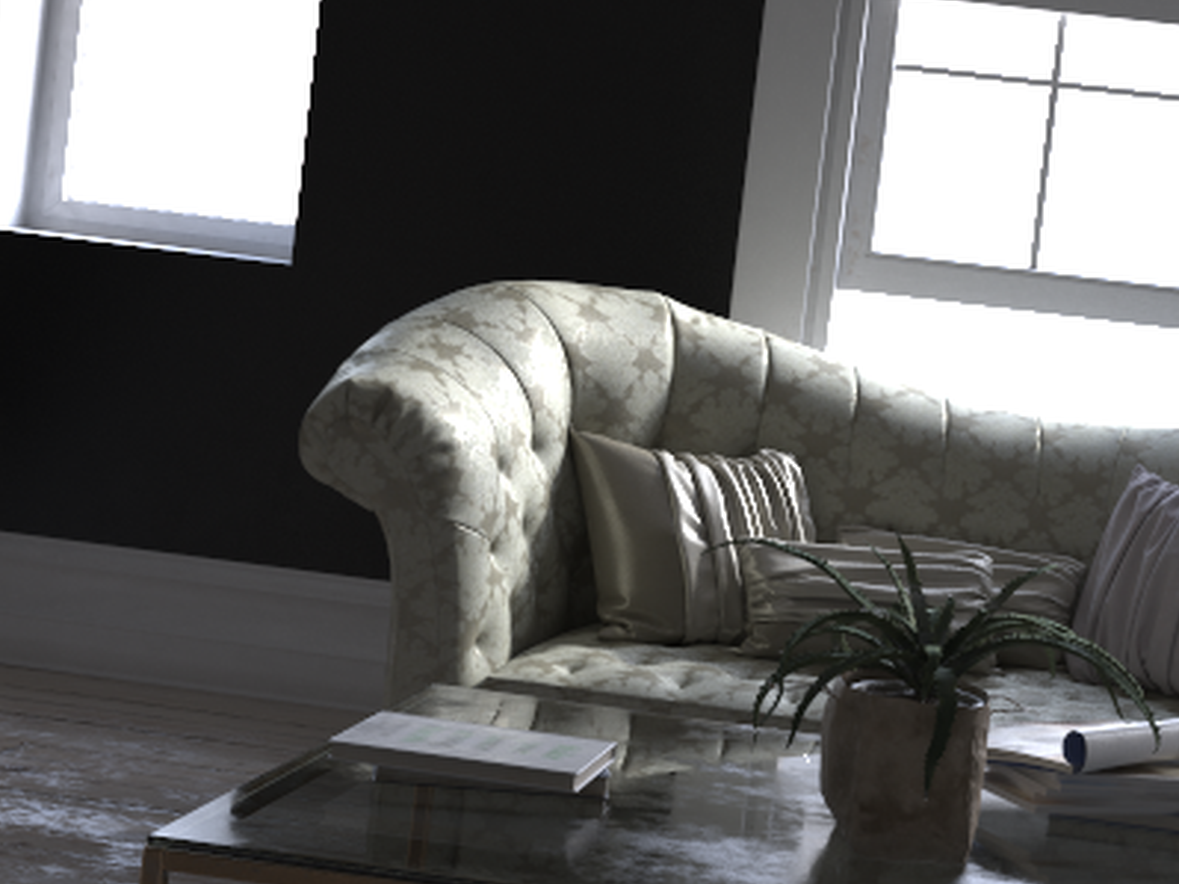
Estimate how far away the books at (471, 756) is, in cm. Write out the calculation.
Edge pixels: (335, 734), (608, 773)
True span ~ 34.0 cm
Apparent span = sqrt((608 - 335)**2 + (773 - 734)**2) = 276 px
Focal length ~ 2620 px
Distance from the camera = focal length * true span / apparent span = 2620 * 34.0 / 276 = 322.8 cm
